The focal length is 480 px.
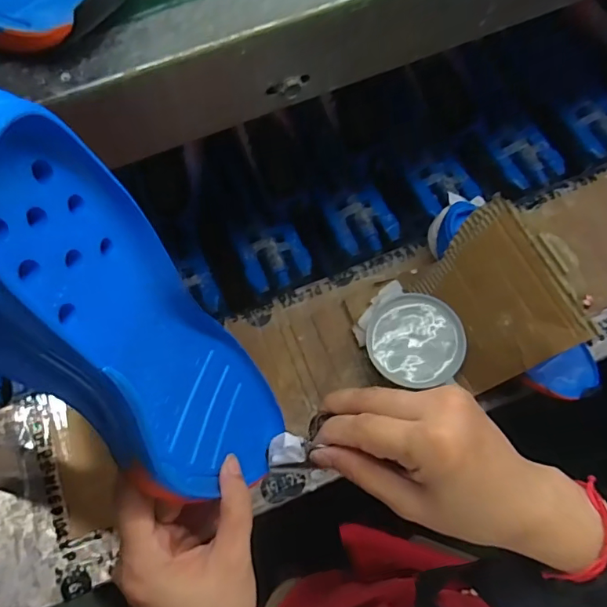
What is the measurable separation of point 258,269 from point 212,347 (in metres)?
0.41

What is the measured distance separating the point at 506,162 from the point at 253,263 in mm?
418

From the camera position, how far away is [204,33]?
29.7 cm

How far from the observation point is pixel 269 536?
42.75 inches

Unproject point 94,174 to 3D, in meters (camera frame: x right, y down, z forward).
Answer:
(-0.082, -0.051, 0.191)

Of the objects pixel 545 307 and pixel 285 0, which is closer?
pixel 285 0

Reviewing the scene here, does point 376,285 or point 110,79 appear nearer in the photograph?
point 110,79

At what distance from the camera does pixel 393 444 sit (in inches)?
9.59

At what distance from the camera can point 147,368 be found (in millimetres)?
227

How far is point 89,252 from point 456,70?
75.2cm

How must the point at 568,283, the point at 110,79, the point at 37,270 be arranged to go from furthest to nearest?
1. the point at 568,283
2. the point at 110,79
3. the point at 37,270

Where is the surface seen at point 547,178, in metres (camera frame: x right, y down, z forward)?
(0.371, -0.190, 0.735)

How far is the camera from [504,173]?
0.74m

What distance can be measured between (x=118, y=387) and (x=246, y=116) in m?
0.24

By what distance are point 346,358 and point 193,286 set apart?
0.24 m

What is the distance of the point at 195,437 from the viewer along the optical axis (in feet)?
0.89

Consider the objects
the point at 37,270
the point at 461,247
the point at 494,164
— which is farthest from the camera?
the point at 494,164

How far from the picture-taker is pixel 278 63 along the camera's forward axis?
336mm

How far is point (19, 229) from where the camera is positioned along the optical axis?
0.17 meters

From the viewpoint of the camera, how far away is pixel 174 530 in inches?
10.83

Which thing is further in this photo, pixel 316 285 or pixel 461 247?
pixel 316 285

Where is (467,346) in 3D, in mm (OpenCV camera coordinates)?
(190, 50, 561)

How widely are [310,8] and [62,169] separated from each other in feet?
0.67
